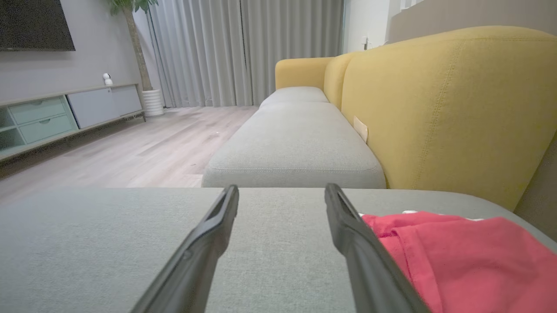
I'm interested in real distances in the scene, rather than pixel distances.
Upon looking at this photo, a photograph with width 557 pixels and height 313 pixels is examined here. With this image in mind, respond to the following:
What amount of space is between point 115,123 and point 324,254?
349.8 centimetres

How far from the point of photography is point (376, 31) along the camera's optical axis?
1701 millimetres

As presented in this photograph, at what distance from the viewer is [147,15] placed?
3241 millimetres

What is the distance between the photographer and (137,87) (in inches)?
106.07

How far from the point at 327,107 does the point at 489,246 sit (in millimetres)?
1212

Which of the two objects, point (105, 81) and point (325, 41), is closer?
point (105, 81)

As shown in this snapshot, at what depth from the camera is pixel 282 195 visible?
16.48 inches

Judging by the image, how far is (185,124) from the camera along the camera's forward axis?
266.4 centimetres

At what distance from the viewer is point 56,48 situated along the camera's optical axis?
1944mm

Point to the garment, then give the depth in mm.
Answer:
(461, 261), 190 mm

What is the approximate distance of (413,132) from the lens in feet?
1.73

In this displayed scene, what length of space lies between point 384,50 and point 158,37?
12.849ft

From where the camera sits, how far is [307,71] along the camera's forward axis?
2627mm

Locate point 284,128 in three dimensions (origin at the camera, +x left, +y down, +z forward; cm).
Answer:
(-2.4, -18.5, 87.6)

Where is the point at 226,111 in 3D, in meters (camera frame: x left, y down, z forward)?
(0.826, -0.971, 3.340)

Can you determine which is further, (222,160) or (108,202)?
(222,160)

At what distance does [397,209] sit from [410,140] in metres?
0.26

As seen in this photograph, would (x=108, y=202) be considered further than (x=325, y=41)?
No
